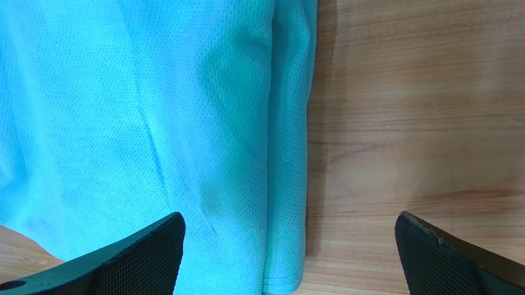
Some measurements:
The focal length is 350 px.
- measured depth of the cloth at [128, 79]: 145 mm
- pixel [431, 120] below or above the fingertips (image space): above
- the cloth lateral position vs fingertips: 67 mm left
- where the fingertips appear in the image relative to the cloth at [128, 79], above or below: below
